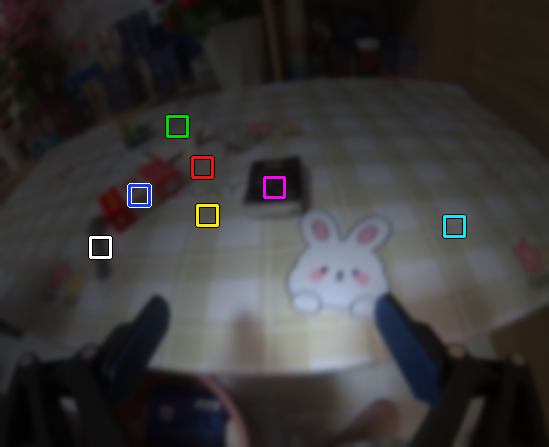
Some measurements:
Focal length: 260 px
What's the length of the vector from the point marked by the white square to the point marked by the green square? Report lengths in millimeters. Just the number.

269

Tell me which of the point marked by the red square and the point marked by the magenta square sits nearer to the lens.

point marked by the magenta square

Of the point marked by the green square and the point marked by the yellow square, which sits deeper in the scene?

point marked by the green square

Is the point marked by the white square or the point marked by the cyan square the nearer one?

point marked by the cyan square

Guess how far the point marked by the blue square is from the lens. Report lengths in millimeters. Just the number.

227

